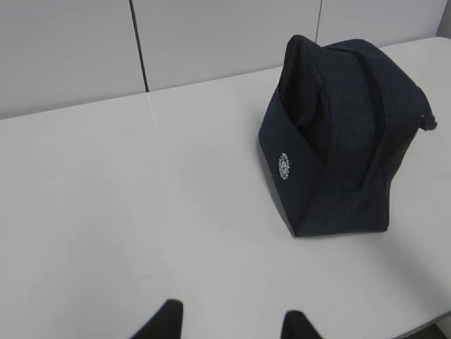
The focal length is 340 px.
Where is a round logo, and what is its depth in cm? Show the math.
Position in the image: (283, 166)
Edges: (284, 152), (284, 180)
Size in pixels = 180 - 152 = 28 px
Actual size ≈ 3.2 cm
Depth = focal length * actual size / size in pixels = 340 * 3.2 / 28 = 38.9 cm
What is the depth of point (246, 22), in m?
0.579
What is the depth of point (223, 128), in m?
0.521
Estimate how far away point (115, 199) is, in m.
0.429
